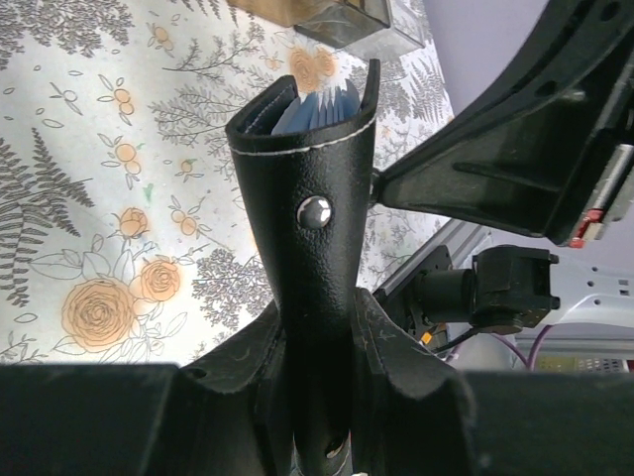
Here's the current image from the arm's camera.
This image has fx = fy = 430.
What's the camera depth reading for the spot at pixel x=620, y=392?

roughly 31 mm

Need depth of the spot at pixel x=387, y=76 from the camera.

roughly 548 mm

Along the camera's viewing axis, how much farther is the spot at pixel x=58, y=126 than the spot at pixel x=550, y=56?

roughly 66 mm

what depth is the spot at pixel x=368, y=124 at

roughly 81 mm

